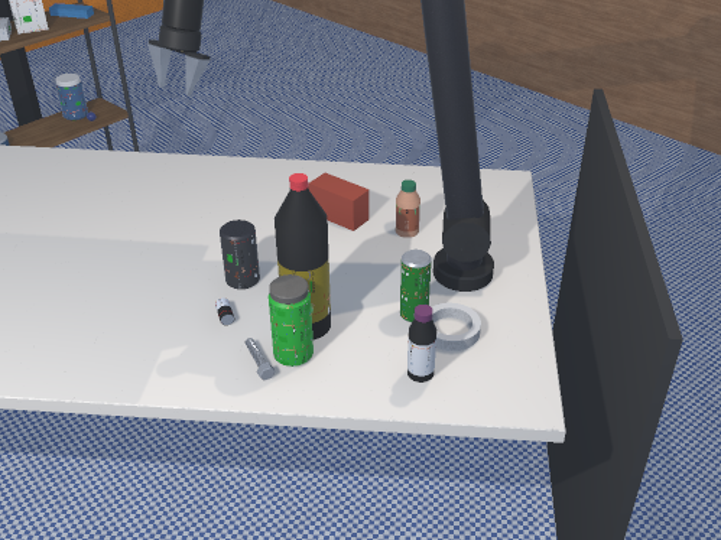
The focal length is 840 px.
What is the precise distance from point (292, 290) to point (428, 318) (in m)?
0.225

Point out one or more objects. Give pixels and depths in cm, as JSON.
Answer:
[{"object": "bottle", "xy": [305, 247], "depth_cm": 137.6}, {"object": "jar", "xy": [291, 319], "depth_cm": 137.6}]

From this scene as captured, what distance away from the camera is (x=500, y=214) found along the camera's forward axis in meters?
1.823

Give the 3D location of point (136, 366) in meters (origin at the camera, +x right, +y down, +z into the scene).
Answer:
(-0.381, 0.163, 1.452)

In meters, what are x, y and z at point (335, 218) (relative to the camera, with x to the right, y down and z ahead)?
(-0.051, -0.110, 1.787)

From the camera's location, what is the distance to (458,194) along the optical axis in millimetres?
1501

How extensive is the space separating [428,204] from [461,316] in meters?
0.399

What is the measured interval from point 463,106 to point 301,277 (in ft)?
1.303

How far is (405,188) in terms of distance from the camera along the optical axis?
1.694 m

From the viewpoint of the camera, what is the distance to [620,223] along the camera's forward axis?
1.515 meters

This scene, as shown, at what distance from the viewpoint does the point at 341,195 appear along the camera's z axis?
174.4 centimetres

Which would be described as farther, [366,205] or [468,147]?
[366,205]

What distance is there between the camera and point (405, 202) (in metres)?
1.704

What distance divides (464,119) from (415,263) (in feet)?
0.861

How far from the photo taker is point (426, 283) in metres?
1.485

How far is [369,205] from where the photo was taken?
178.6 centimetres
